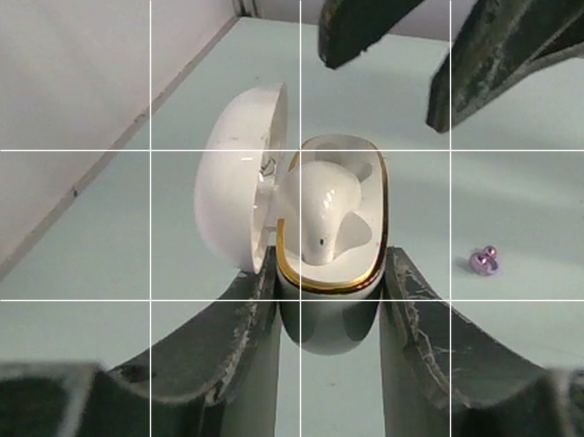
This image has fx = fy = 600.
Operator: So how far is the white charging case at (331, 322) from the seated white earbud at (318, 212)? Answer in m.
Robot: ~0.023 m
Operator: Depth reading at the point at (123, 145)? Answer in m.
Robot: ~0.756 m
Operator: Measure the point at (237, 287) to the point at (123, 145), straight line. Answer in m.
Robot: ~0.673 m
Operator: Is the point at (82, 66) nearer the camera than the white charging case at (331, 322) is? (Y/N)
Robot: N
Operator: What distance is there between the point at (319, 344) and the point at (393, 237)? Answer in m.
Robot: ~0.467 m
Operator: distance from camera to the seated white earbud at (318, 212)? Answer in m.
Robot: ~0.118 m
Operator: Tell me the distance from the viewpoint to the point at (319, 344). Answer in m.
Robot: ~0.128 m
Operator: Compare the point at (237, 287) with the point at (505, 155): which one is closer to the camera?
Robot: the point at (237, 287)
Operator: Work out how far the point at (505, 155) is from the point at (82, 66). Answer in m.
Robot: ~0.487 m
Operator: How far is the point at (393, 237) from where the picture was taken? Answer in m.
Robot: ~0.585 m
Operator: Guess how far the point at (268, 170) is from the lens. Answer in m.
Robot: ~0.128 m
